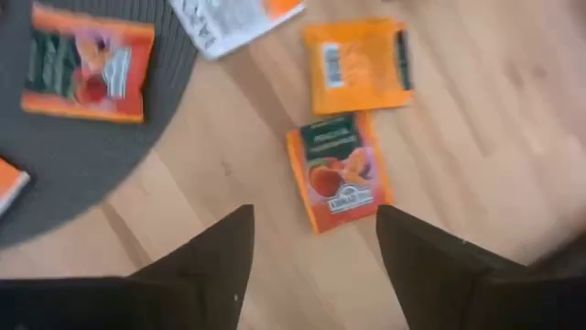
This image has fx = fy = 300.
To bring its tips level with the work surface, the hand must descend 103 mm.
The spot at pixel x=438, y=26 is 0 mm above the work surface.
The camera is 210 mm above the work surface.
